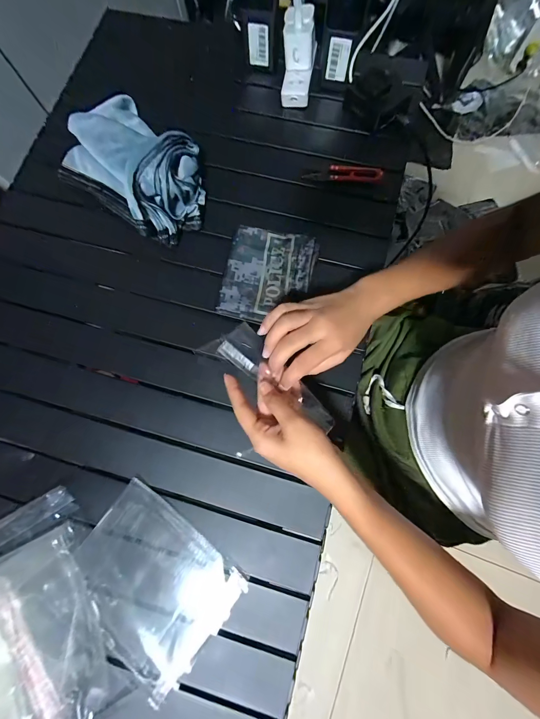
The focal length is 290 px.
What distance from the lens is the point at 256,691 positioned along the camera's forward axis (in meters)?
0.303

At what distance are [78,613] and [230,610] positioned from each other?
0.555 ft

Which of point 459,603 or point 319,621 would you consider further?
point 319,621

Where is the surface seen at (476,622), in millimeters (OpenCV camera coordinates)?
(177, 225, 245)

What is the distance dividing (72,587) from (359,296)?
460mm

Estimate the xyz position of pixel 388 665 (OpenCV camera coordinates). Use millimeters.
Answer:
(296, 763, 712)

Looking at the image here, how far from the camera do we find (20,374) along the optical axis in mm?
385

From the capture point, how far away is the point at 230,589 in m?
0.322

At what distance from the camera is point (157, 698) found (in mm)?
298

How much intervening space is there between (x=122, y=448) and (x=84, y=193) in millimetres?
369

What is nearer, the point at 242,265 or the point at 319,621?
the point at 242,265

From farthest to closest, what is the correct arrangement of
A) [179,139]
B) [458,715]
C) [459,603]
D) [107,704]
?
[458,715], [179,139], [107,704], [459,603]

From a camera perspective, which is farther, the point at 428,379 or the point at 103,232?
the point at 103,232

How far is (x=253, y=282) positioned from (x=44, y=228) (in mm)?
336

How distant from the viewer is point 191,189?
0.392 meters

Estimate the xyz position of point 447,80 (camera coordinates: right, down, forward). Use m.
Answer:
(0.639, -1.008, 1.031)

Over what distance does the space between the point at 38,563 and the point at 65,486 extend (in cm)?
8.6

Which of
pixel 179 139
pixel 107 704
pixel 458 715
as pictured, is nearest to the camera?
pixel 107 704

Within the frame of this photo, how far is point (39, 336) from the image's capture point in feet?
1.289

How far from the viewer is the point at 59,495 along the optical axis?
1.111 ft

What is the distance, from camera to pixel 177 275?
41.0cm

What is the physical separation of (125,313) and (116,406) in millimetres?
130

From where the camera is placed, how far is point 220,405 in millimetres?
369
